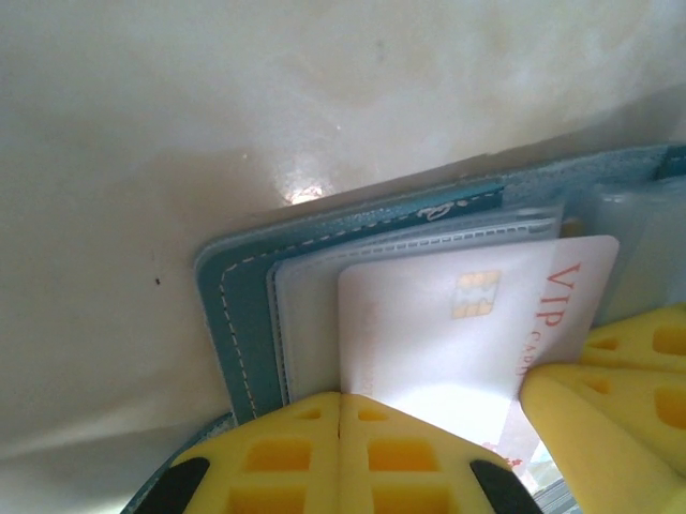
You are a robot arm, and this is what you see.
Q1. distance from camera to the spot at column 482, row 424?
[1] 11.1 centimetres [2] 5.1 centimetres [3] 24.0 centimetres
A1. 1

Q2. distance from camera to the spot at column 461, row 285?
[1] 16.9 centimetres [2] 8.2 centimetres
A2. 2

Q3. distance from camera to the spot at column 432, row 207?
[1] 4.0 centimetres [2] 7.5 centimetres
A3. 2

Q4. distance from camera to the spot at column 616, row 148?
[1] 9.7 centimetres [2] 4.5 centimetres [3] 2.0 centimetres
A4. 1

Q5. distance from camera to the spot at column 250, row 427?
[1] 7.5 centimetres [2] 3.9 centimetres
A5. 1

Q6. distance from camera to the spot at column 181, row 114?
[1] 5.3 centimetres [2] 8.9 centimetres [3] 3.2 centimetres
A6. 1

